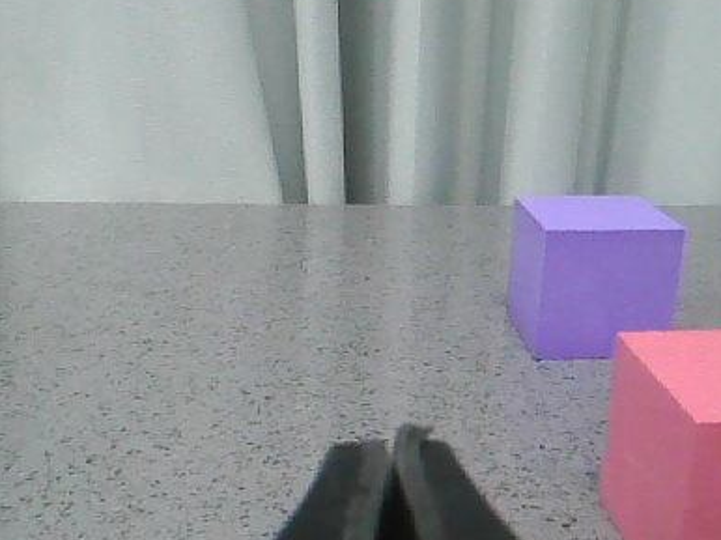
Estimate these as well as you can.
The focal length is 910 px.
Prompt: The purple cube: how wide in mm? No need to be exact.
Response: 78

